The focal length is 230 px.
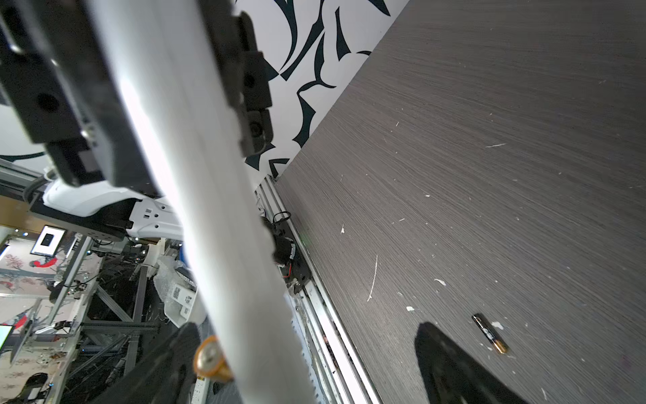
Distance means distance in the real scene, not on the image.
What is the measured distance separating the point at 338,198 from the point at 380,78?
311mm

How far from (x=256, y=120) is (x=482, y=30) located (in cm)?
53.9

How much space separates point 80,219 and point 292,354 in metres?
0.446

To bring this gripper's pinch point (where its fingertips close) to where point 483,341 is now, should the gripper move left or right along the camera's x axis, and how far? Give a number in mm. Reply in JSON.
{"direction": "right", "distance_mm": 223}

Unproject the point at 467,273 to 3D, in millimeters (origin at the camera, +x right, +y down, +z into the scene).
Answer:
(226, 92, 319)

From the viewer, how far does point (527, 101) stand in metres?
0.341

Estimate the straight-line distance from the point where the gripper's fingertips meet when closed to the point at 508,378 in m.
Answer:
0.318

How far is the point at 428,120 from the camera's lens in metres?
0.443

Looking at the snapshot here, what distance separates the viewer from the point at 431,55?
1.609ft

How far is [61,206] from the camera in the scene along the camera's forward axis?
31.4 cm

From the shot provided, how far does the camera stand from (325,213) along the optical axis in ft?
1.794

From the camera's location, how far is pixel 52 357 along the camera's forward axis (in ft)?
7.253

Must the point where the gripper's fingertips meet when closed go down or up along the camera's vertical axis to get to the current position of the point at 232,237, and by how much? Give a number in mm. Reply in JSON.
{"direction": "up", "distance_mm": 44}

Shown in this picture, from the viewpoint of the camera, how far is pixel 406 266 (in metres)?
0.378

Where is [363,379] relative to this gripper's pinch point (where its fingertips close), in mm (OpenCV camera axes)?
(90, 214, 269)

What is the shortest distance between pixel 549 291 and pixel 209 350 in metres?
0.368

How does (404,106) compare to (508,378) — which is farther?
(404,106)

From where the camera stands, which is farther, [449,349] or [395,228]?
[395,228]

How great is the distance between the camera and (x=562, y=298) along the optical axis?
254 mm

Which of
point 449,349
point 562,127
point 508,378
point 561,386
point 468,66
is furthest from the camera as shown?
point 468,66

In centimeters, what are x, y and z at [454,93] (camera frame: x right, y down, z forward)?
(27.5, -19.5, 42.4)

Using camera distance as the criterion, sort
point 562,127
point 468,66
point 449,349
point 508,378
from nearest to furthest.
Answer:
point 449,349 → point 508,378 → point 562,127 → point 468,66

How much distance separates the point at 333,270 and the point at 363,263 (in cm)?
7.1

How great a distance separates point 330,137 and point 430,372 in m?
0.594

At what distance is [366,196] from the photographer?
0.482 metres

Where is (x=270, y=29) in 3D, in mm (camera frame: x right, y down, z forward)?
(-96, -412, 571)

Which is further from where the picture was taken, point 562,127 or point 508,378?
point 562,127
